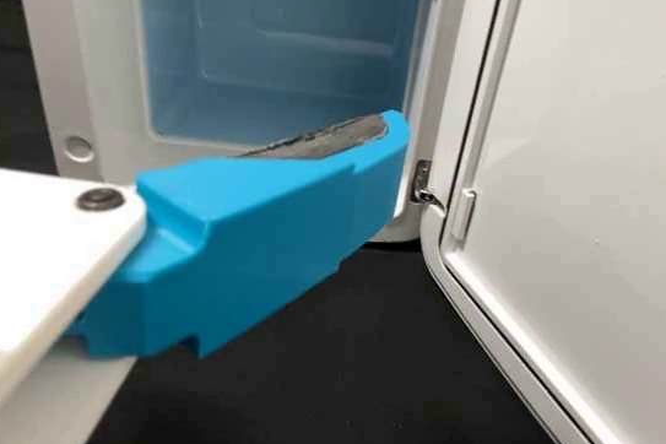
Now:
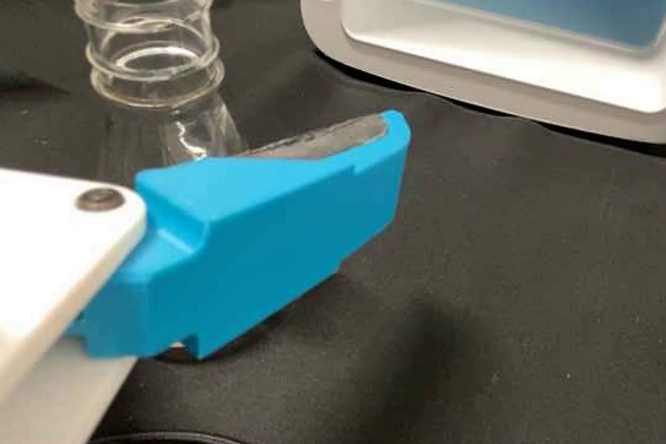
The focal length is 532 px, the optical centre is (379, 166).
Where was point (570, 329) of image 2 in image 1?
[318, 437]
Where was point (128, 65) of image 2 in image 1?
out of view
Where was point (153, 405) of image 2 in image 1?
out of view
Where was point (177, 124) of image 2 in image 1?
out of view
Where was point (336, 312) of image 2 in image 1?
out of view
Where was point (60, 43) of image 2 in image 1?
out of view
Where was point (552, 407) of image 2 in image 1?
out of view
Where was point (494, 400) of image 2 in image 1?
out of view
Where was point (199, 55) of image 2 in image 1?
out of view
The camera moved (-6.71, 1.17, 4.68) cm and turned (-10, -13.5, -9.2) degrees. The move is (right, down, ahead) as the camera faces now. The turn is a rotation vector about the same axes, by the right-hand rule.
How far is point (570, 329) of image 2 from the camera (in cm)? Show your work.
Match in image 1: (318, 437)
Lens distortion: small
With the camera's turn undone = (318, 437) rotated by (10, 13.5, 9.2) degrees = (411, 325)
Parallax in x = 411 − 570 = -159 px
Pixels from centre = 411 − 379 = 32 px
Depth = (focal length × move right − pixels from centre × move ahead) ÷ parallax = (532 × (-6.71) − 32 × 4.68) ÷ (-159) = (-3569.72 − 149.76) ÷ (-159) = -3719.48 ÷ (-159) = 23.4 cm
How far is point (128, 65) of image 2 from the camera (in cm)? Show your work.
Match in image 1: out of view, so can't triangulate
Estimated depth ≈ 15.6 cm
